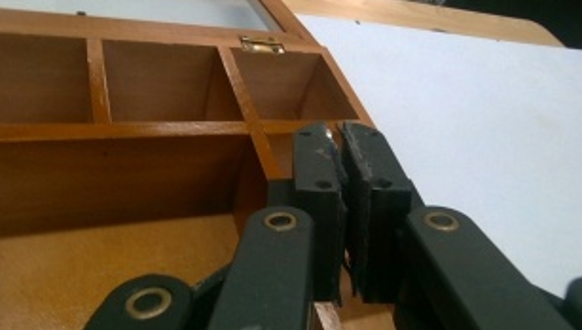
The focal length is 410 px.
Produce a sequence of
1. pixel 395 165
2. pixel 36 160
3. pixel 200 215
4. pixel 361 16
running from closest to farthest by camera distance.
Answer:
1. pixel 395 165
2. pixel 36 160
3. pixel 200 215
4. pixel 361 16

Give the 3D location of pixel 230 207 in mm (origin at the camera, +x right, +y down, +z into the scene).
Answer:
(-31, 22, 211)

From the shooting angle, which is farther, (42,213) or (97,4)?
(97,4)

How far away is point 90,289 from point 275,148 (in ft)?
0.320

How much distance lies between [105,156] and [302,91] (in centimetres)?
13.7

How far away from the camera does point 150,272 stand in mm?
179

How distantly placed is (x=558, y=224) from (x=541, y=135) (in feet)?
0.361

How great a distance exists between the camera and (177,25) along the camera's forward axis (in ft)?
0.734

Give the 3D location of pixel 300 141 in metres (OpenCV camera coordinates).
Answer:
(0.002, -0.006, 0.101)

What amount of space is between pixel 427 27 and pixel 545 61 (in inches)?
5.85

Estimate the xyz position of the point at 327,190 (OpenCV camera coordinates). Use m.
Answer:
(0.007, 0.005, 0.080)

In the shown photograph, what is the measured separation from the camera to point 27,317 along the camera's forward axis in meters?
0.154

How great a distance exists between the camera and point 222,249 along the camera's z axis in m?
0.196

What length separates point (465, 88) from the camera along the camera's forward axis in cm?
38.2

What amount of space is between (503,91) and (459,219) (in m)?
0.381

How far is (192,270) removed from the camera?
0.185 meters

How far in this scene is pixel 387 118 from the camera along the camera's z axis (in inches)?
12.29

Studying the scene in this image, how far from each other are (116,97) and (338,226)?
0.581ft

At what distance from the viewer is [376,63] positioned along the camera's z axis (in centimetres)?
36.0

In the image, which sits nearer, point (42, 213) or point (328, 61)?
point (42, 213)

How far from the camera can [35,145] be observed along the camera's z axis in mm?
148

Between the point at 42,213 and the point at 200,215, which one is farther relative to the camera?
the point at 200,215

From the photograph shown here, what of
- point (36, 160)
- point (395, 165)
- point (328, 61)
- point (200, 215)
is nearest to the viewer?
point (395, 165)
